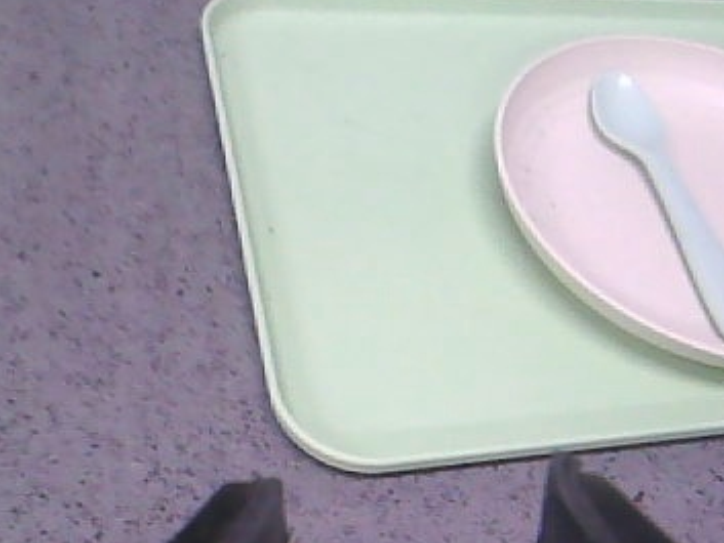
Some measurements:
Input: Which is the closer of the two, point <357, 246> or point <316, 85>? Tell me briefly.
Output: point <357, 246>
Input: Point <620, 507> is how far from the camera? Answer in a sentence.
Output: It's roughly 10.4 cm from the lens.
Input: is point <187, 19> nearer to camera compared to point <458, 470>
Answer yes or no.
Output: No
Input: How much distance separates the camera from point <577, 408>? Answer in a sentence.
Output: It's 37.0 cm away.
